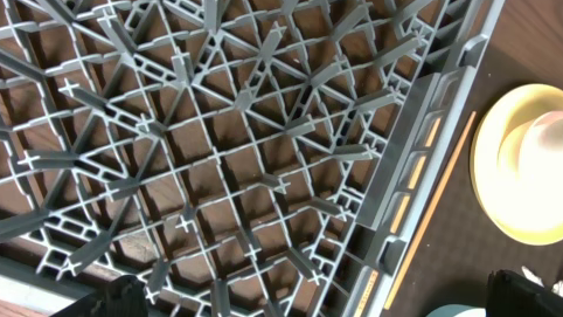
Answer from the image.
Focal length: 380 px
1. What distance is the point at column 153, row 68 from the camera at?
About 350 mm from the camera.
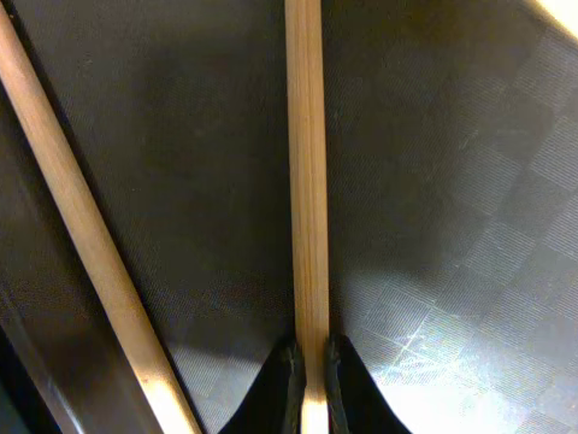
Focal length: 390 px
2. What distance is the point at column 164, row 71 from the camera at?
About 82 mm from the camera.
